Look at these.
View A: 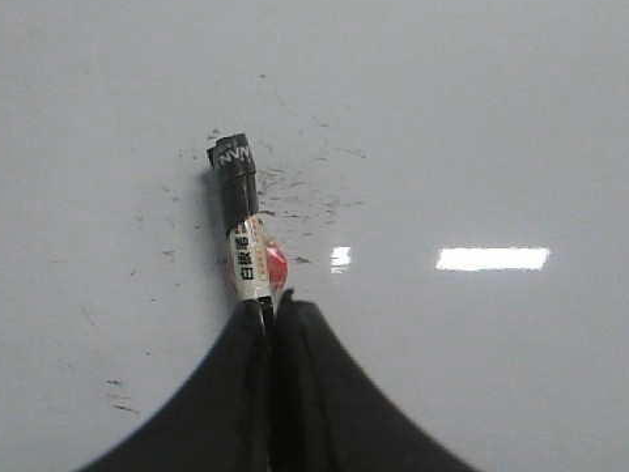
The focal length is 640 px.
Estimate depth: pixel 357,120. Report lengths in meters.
0.339 meters
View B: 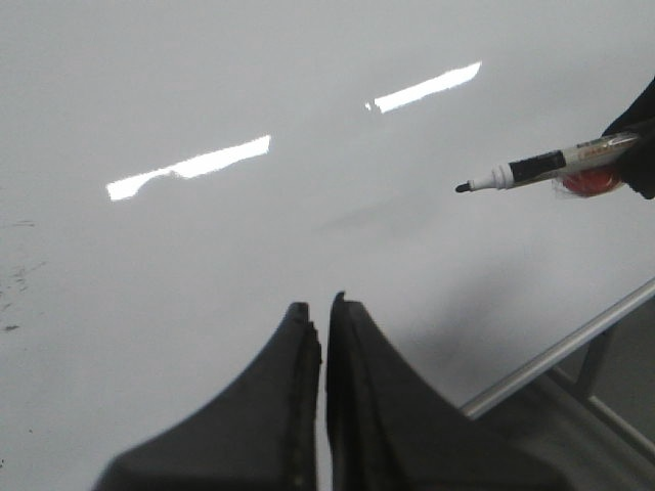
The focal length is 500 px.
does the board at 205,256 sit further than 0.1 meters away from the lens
Yes
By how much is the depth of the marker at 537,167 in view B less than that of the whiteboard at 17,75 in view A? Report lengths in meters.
0.061 meters
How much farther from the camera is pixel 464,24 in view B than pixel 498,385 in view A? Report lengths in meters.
0.128 meters
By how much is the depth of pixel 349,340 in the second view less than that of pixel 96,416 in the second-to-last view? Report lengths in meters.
0.218 meters
